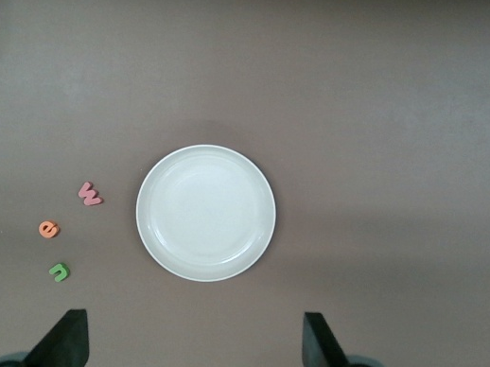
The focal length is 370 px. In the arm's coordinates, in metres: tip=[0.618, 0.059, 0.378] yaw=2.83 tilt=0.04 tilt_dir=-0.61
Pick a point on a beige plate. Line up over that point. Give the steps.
Beige plate: at (206, 212)
Going straight down, the gripper lands at: (222, 201)
Offset right in the picture ~ -0.023 m
Offset up in the picture ~ -0.017 m
Picture right, in the arm's axes = (cos(yaw), sin(yaw)) = (cos(2.83), sin(2.83)) = (-0.952, 0.307)
Picture up, in the arm's axes = (-sin(yaw), cos(yaw)) = (-0.307, -0.952)
Move = offset right * picture right + offset up * picture up = -0.023 * (-0.952, 0.307) + (-0.017) * (-0.307, -0.952) = (0.027, 0.009) m
Target = tip + move = (0.618, 0.059) + (0.027, 0.009) = (0.645, 0.068) m
Length of the move = sqrt(0.027**2 + 0.009**2) = 0.028 m
Lined up already (within 0.02 m)? 0.028 >= 0.02, so no
